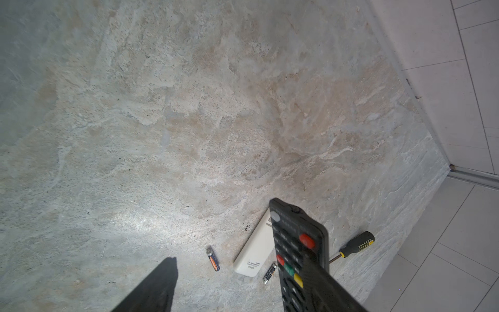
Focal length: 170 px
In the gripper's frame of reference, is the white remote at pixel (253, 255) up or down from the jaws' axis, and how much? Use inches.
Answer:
7.3 down
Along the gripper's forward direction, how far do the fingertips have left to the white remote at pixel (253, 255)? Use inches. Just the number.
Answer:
6.0
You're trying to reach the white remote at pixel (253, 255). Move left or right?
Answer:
right
